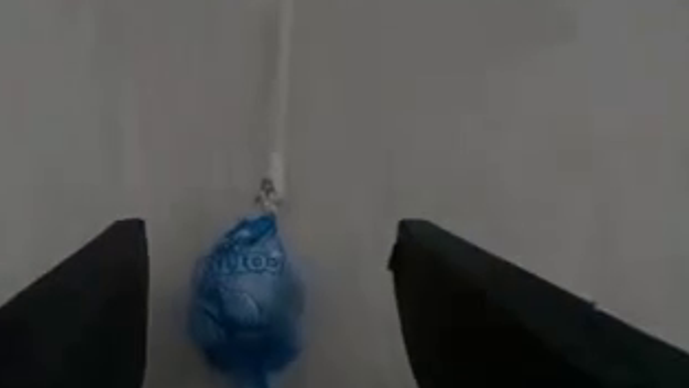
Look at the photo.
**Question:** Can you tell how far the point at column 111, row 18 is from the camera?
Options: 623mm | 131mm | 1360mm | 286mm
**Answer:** 131mm

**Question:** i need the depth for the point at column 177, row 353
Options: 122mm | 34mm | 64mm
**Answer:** 122mm

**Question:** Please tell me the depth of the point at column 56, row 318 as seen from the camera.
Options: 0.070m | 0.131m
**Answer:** 0.070m

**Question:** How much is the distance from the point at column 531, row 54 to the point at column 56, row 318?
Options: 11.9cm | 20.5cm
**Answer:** 11.9cm

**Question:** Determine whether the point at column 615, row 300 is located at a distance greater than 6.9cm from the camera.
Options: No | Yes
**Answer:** Yes

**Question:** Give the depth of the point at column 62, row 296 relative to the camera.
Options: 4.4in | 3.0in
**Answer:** 3.0in

